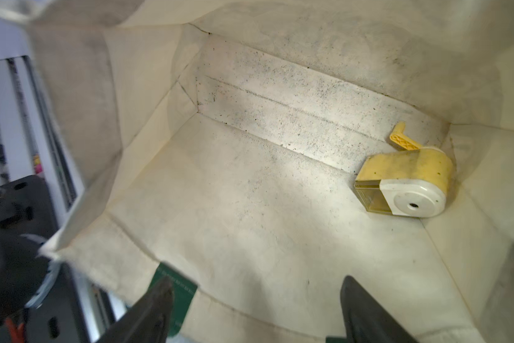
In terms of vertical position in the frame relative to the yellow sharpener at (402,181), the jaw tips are further down.
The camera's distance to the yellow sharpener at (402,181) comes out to 21.2 centimetres.
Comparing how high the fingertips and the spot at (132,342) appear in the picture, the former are higher.
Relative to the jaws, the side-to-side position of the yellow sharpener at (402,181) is 15.0 centimetres right.
